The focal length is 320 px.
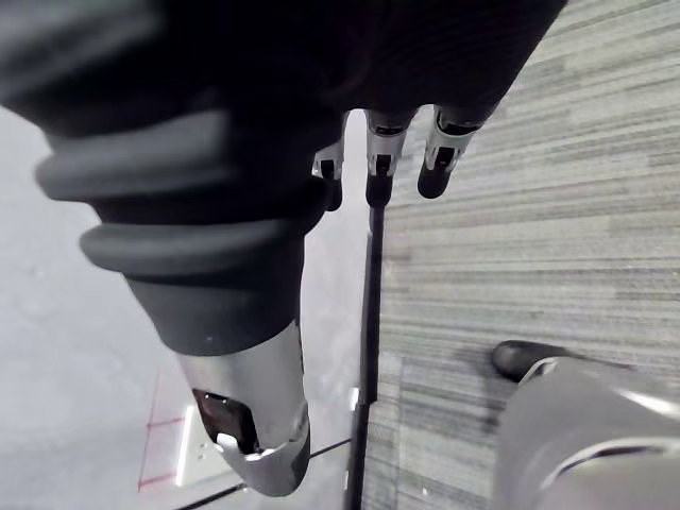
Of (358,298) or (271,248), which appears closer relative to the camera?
(271,248)

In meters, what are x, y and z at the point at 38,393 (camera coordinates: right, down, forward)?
(-0.231, 0.101, 0.248)

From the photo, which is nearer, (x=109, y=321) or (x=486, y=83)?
(x=486, y=83)

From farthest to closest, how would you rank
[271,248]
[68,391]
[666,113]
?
[666,113] > [68,391] > [271,248]

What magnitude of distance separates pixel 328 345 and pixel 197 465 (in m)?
0.264

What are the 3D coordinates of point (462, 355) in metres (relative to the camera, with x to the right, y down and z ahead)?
(0.233, 0.160, 0.574)

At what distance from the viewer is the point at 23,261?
245 millimetres

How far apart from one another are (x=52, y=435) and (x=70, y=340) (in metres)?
0.076

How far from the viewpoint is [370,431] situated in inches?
25.14

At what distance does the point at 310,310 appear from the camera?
0.523m

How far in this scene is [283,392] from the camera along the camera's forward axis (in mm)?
67

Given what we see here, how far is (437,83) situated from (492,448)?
0.612m

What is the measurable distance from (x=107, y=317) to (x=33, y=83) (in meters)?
0.311

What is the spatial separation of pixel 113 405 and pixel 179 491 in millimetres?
126

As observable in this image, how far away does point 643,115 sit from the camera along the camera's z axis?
49.0 centimetres

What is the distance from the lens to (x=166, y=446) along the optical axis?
0.327m

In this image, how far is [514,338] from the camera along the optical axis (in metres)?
0.534

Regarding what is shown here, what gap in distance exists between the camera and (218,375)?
0.062 m

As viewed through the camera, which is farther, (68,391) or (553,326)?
(553,326)

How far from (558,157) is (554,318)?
27.4 cm

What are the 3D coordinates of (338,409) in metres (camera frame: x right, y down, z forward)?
(0.011, 0.257, 0.573)

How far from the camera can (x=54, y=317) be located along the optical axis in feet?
0.850

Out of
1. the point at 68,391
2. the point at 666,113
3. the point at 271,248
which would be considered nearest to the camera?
the point at 271,248
